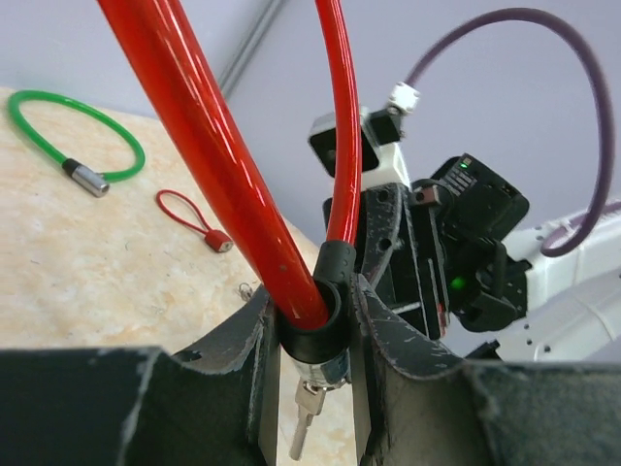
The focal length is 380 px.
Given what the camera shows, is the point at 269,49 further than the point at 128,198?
Yes

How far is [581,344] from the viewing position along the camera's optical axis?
0.402 m

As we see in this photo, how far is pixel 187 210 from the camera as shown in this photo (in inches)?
23.19

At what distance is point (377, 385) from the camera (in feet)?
0.232

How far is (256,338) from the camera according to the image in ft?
0.277

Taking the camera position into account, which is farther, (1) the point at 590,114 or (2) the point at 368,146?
(1) the point at 590,114

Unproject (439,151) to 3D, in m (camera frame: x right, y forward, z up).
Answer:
(0.241, 0.736, 0.159)

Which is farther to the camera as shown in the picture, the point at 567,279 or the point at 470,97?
the point at 470,97

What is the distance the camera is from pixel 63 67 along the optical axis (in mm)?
596

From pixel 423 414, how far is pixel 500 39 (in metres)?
0.792

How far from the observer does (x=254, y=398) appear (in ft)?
0.239

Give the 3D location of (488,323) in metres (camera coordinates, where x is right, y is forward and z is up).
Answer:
(0.148, 0.323, -0.077)

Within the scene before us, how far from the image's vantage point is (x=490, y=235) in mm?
304

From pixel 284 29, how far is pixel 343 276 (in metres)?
0.848

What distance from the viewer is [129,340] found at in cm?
34.3

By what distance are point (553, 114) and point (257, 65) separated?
615 millimetres

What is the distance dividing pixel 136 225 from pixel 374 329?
461 millimetres
